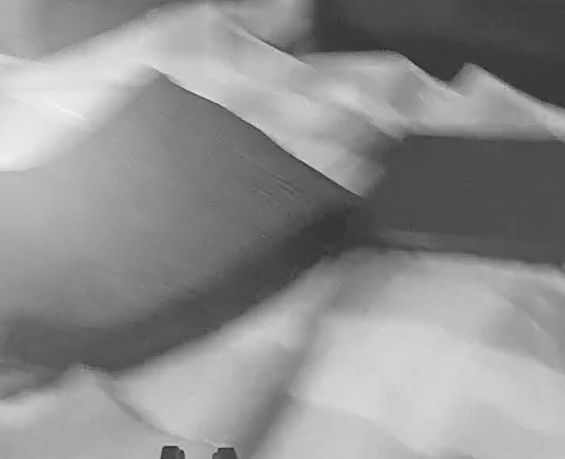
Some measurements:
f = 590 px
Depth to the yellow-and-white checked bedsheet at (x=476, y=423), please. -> 20.8 cm
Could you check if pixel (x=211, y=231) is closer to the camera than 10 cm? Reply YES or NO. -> NO
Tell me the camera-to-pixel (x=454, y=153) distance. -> 40.4 cm
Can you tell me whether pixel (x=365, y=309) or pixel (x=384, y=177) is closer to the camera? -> Pixel (x=365, y=309)
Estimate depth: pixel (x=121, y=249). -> 31.3 cm
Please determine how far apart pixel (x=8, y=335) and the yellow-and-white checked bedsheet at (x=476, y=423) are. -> 19.9 cm
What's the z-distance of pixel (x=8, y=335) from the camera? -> 23.9 cm
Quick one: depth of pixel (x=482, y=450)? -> 19.7 cm
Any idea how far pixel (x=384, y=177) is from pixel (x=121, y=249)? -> 17.5 cm
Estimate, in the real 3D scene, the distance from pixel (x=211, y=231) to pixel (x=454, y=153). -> 19.1 cm
